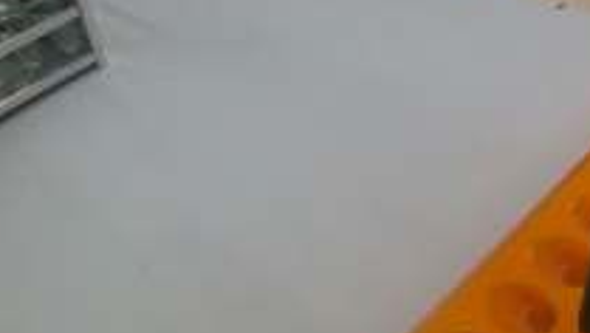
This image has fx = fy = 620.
depth separation the surface at (467,294) to the surface at (334,213): 0.09 metres
the surface at (566,94) depth from viewpoint: 0.32 metres
Distance (the surface at (382,71), the surface at (566,94)): 0.09 metres
camera-to-surface at (83,63) distance: 0.36 metres
nearest to cam (the surface at (184,7)|the surface at (481,196)): the surface at (481,196)
